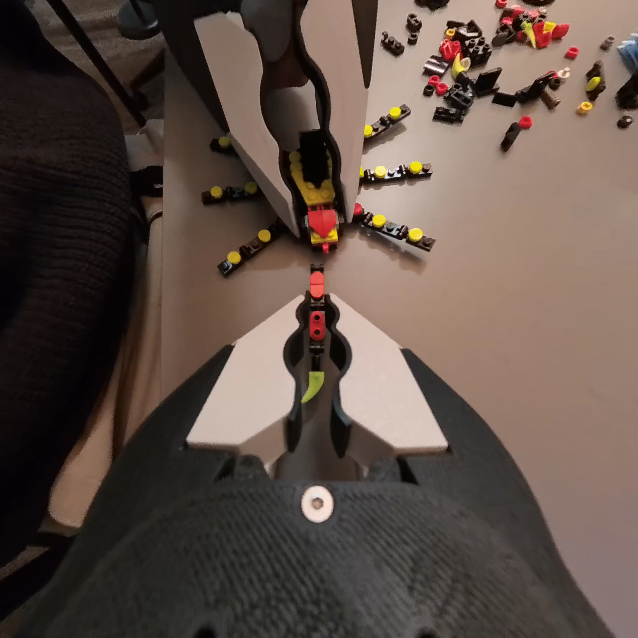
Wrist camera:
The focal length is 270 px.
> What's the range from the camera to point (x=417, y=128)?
7.9in.
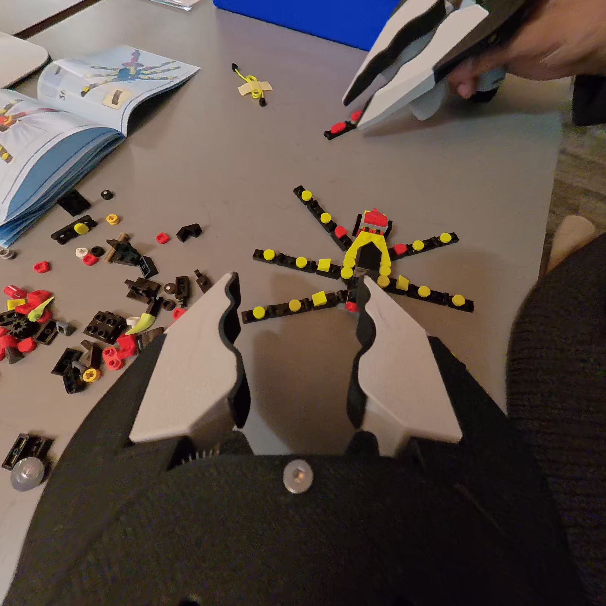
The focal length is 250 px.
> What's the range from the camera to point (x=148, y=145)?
9.2in.
